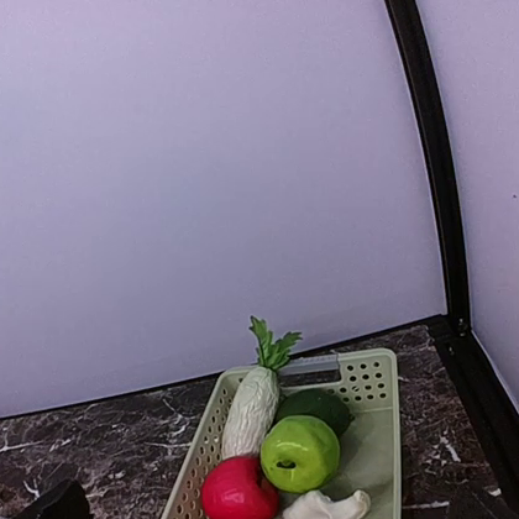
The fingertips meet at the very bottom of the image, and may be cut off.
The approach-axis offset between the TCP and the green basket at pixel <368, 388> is 315 mm.
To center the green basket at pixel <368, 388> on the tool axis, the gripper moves 114 mm right and 210 mm down.
